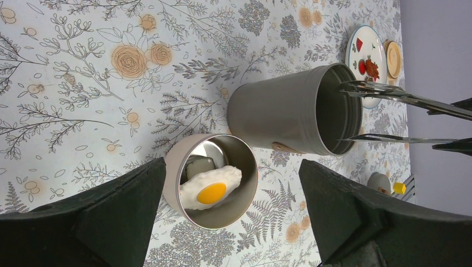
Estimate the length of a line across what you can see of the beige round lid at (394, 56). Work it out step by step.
True size ≈ 10.5 cm
Opposite edges: (394, 41), (394, 78)
Apparent size = 78 - 41 = 37 px
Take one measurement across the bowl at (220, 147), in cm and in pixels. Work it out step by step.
True size ≈ 12.3 cm
Opposite edges: (208, 228), (213, 134)
Apparent size = √((213 - 208)² + (228 - 134)²) = 94 px
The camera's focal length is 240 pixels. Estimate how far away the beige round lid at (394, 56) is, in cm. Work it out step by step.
Depth = focal length · true size / apparent size = 240 · 10.5 / 37 = 68.1 cm
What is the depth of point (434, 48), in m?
0.73
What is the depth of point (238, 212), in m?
0.31
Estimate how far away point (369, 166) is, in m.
0.66
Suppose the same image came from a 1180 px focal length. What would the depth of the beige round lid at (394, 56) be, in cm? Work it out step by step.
Depth = focal length · true size / apparent size = 1180 · 10.5 / 37 = 334.9 cm
